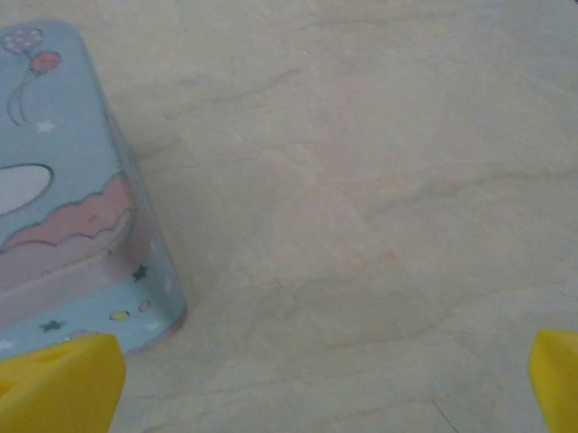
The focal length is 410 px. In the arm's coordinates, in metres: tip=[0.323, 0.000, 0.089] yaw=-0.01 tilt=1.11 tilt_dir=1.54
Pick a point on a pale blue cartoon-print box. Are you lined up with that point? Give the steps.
Pale blue cartoon-print box: pixel (83, 267)
Spot straight below the gripper: (316, 415)
Error right in the picture: about -0.066 m
Error up in the picture: about 0.024 m
Picture right, in the arm's axes = (cos(yaw), sin(yaw)) = (cos(-0.01), sin(-0.01)) = (1.000, -0.010)
Picture up, in the arm's axes = (-sin(yaw), cos(yaw)) = (0.010, 1.000)
Move = error right * picture right + error up * picture up = -0.066 * (1.000, -0.010) + 0.024 * (0.010, 1.000) = (-0.066, 0.025) m
Goal = tip + move = (0.323, 0.000) + (-0.066, 0.025) = (0.257, 0.025) m
Length of the move = sqrt((-0.066)^2 + 0.025^2) = 0.071 m
Lined up (within 0.02 m)? 0.071 >= 0.02, so no
